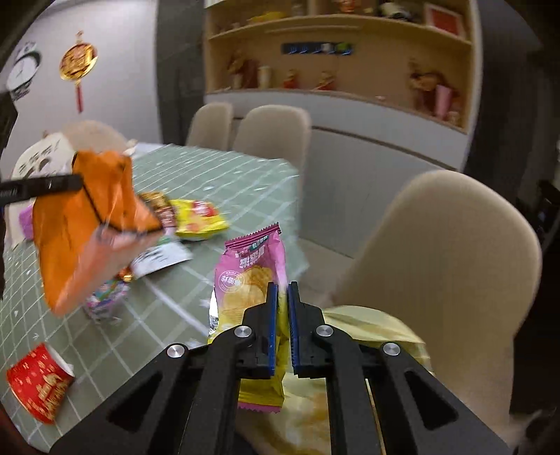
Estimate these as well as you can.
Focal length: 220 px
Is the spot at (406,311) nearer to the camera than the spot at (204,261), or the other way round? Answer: spot at (204,261)
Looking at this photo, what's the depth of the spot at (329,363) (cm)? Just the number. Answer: 6.5
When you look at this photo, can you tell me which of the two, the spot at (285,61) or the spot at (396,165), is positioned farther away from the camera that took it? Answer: spot at (285,61)
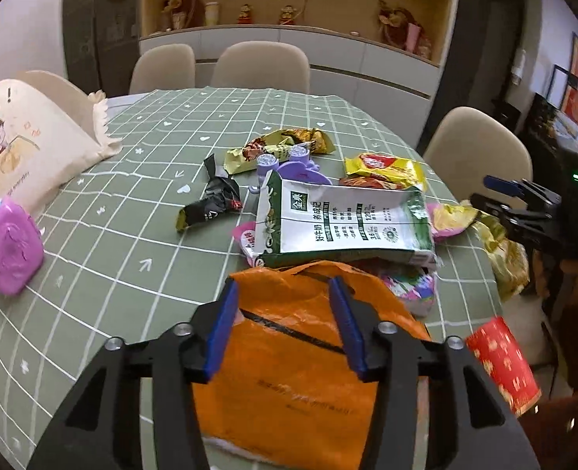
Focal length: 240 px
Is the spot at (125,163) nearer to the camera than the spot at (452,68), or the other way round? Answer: spot at (125,163)
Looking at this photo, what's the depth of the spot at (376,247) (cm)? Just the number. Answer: 17.0
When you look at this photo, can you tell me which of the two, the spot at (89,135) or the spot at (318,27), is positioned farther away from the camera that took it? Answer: spot at (318,27)
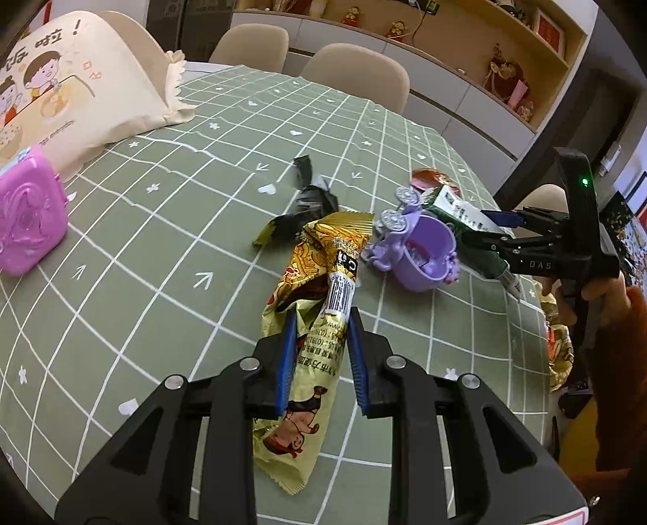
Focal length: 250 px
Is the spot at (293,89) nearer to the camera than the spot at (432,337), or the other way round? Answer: spot at (432,337)
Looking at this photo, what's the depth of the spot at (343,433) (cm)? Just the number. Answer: 11.6
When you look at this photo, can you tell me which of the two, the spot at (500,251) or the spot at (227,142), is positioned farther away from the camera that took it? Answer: spot at (227,142)
